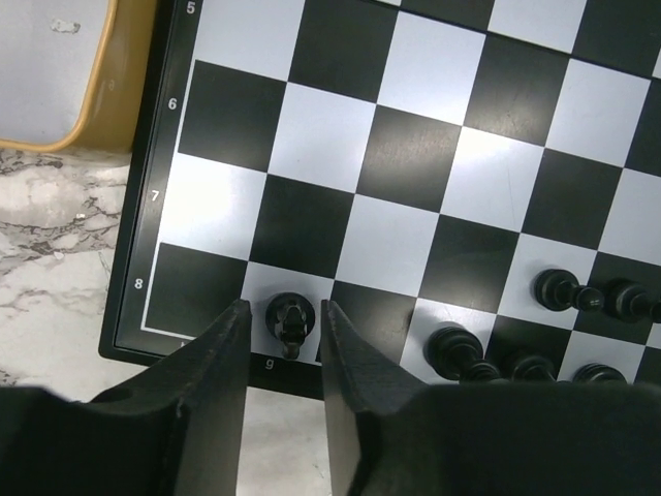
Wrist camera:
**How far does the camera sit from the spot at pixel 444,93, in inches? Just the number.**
6

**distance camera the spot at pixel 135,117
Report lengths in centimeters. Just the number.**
15

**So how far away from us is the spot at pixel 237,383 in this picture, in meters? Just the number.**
0.12

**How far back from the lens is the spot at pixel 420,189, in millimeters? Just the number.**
162

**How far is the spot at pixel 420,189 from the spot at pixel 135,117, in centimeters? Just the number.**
10

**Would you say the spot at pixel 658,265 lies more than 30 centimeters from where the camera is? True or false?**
false

